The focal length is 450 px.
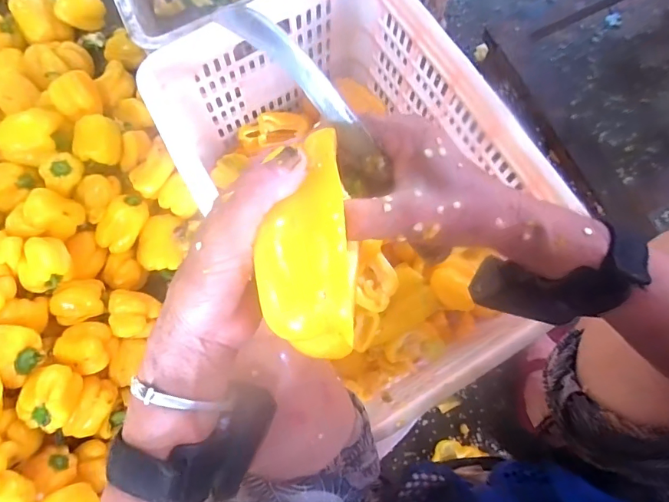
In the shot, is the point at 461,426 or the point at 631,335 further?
the point at 461,426

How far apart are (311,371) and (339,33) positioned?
0.61 meters

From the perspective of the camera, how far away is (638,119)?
0.83m

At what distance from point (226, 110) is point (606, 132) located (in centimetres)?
69.1

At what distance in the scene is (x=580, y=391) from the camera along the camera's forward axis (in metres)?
0.39

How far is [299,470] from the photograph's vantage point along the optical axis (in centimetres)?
32.8

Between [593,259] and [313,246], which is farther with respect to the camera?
[593,259]

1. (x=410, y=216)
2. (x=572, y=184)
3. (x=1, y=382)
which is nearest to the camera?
(x=410, y=216)

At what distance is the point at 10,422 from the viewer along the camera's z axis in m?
0.61

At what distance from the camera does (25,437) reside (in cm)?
62.1

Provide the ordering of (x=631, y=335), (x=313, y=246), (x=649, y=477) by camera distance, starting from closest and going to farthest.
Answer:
(x=313, y=246)
(x=631, y=335)
(x=649, y=477)

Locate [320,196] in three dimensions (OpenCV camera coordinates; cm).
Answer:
(-0.7, -2.7, 22.4)

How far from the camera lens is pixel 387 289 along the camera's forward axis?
56.5 centimetres

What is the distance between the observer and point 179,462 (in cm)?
23.4

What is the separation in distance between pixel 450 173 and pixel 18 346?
0.65 meters

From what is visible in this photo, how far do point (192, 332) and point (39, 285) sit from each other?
54.0cm

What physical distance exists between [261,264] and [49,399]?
0.55 meters

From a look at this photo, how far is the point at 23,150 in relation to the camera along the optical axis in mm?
711

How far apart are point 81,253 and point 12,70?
0.41 metres

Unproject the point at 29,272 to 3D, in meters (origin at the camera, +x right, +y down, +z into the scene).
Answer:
(-0.441, 0.032, 0.631)

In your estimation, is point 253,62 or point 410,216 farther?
point 253,62

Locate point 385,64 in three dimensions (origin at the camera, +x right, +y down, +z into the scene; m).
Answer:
(0.079, -0.293, 0.711)

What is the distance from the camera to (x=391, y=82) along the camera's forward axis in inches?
28.67
